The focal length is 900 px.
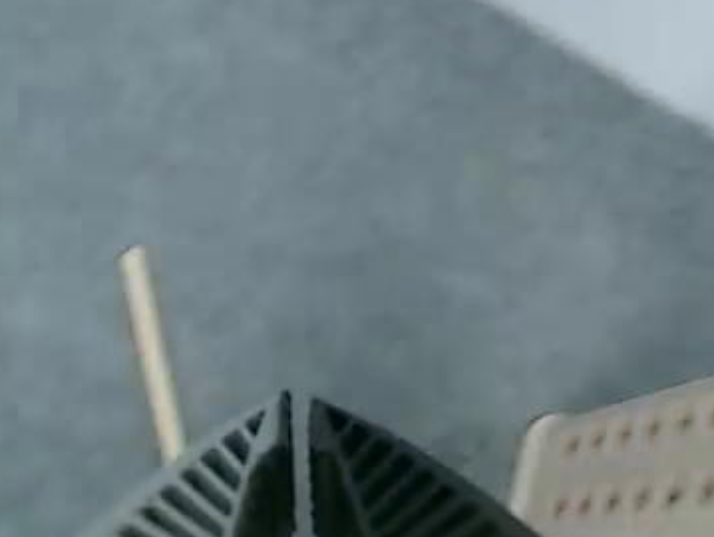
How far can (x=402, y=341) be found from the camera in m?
0.387

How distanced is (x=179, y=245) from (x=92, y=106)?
0.218 feet

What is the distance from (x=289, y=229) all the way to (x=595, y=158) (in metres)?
0.181

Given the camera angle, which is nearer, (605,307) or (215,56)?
(215,56)

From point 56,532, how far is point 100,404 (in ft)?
0.150

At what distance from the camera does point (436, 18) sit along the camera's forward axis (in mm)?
456

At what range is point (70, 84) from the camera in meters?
0.363

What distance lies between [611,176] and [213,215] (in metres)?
0.218

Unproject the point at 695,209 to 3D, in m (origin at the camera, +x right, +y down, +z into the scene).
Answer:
(0.183, -0.032, 0.486)

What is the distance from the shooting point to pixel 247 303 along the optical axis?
0.364 meters

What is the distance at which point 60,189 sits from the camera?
34.7 cm

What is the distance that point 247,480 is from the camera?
109 mm

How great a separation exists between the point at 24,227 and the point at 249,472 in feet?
0.839

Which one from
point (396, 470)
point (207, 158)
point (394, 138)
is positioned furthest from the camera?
point (394, 138)

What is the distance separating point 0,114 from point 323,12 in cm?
15.7

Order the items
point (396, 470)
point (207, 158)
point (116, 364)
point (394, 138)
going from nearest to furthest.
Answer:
1. point (396, 470)
2. point (116, 364)
3. point (207, 158)
4. point (394, 138)

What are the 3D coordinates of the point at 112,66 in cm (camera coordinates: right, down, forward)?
(-10.1, -8.3, 37.3)

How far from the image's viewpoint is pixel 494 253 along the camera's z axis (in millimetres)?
422

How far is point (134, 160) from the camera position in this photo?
1.193 feet

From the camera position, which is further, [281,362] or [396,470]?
[281,362]

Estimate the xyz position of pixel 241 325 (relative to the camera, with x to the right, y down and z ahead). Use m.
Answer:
(-0.046, 0.023, 0.359)

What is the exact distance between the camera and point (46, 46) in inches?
14.34

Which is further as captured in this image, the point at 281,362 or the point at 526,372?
the point at 526,372
